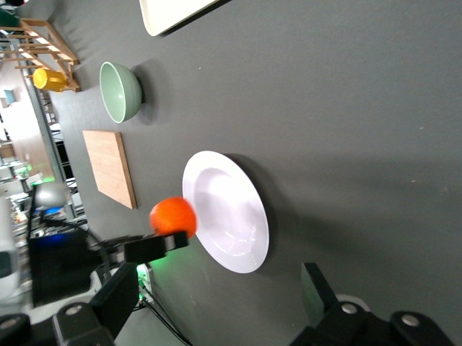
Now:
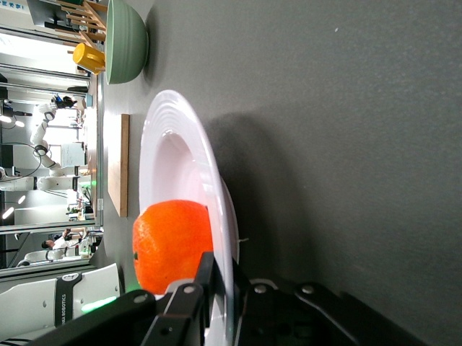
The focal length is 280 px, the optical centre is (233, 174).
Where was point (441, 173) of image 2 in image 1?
[314, 183]
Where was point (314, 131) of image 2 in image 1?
[279, 168]
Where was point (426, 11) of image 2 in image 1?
[305, 143]
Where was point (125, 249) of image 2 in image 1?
[139, 230]
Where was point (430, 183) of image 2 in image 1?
[312, 186]
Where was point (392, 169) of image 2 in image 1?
[303, 182]
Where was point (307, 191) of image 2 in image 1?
[279, 188]
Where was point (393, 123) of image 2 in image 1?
[302, 170]
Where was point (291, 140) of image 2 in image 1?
[270, 170]
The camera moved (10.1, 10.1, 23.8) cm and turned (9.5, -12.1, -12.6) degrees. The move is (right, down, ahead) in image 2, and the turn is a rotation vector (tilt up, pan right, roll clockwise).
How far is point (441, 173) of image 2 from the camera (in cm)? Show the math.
Same point in image 1: (314, 183)
Lens distortion: small
Without the rotation = (314, 183) rotated by (-9.5, 12.1, 12.6) degrees = (376, 260)
Shift in y = 260 - 173 = 87 px
Pixels from centre = 260 - 174 = 86 px
Depth = (focal length * move down - pixels from centre * move ahead) / shift = (280 * 10.1 - 86 * 23.8) / 87 = (2828 - 2046.8) / 87 = 781.2 / 87 = 9.0 cm
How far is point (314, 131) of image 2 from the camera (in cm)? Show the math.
Same point in image 1: (279, 168)
Lens distortion: small
Without the rotation = (279, 168) rotated by (-9.5, 12.1, 12.6) degrees = (339, 233)
Shift in y = 233 - 131 = 102 px
Pixels from centre = 233 - 174 = 59 px
Depth = (focal length * move down - pixels from centre * move ahead) / shift = (280 * 10.1 - 59 * 23.8) / 102 = (2828 - 1404.2) / 102 = 1423.8 / 102 = 14.0 cm
